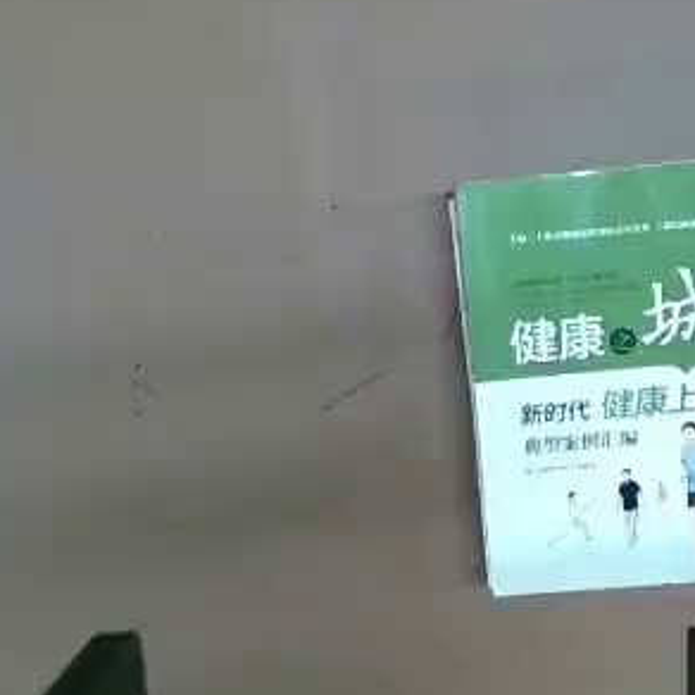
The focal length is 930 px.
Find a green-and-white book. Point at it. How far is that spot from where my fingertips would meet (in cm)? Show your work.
Where the fingertips would meet: pixel (423, 634), depth ≈ 15.6 cm
Green-and-white book: pixel (617, 374), depth ≈ 52.1 cm
Ahead = object depth - fingertip depth = 52.1 - 15.6 = 36.5 cm
Right of the fingertips ≈ 8.9 cm
Down from the fingertips ≈ -1.9 cm
Total distance = sqrt(ahead^2 + right^2 + down^2) = sqrt(36.5^2 + 8.9^2 + (-1.9)^2) = 37.6 cm
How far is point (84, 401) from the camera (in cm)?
56.4
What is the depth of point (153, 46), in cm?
54.7
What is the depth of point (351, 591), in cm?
57.4
